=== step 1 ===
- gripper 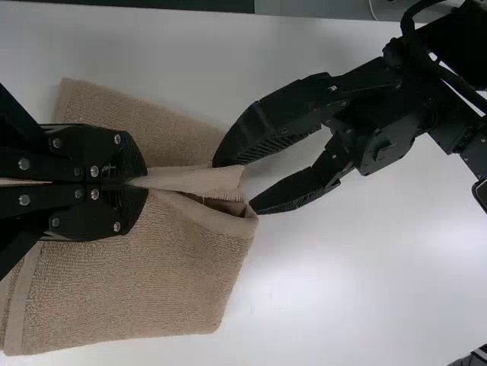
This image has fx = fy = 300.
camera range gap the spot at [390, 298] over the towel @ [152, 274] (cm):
20.0
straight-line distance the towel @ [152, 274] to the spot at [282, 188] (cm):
14.5
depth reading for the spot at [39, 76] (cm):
23.3
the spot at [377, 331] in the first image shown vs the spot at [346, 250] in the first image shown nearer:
spot at [346, 250] in the first image shown
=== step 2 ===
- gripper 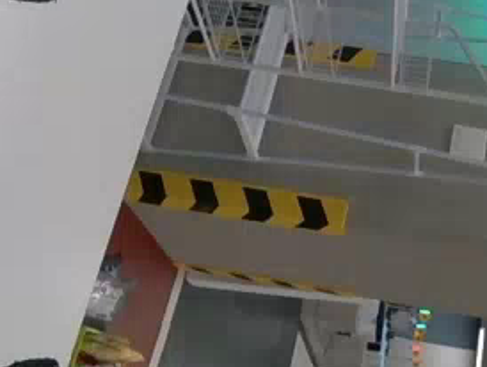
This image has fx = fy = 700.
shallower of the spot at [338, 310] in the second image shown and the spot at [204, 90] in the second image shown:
spot at [204, 90] in the second image shown
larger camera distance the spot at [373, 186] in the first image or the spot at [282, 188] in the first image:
spot at [373, 186] in the first image
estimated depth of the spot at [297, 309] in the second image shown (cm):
667.7
